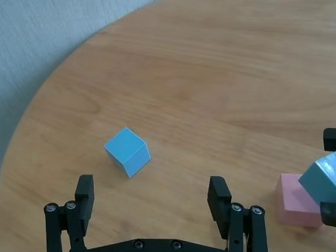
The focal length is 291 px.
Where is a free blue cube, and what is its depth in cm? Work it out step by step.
Pixel: (127, 151)
Endpoints: (115, 134), (143, 166)
Size in the image = √((143 − 115)² + (166 − 134)²) = 43 px
True size ≈ 4.2 cm
Distance = focal length × true size / size in the image = 291 × 4.2 / 43 = 28.4 cm
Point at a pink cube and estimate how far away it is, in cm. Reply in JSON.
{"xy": [297, 201], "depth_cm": 21.2}
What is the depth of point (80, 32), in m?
0.46
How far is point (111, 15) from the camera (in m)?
0.47
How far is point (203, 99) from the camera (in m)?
0.33
